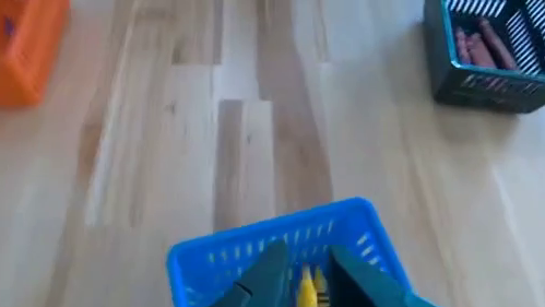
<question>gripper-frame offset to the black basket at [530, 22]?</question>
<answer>Right: 22.5 centimetres, up: 9.4 centimetres, forward: 27.6 centimetres.</answer>
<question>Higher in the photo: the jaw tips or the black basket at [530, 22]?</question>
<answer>The black basket at [530, 22].</answer>
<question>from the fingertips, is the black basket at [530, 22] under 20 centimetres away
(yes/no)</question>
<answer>No.</answer>
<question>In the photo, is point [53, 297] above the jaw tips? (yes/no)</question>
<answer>No.</answer>
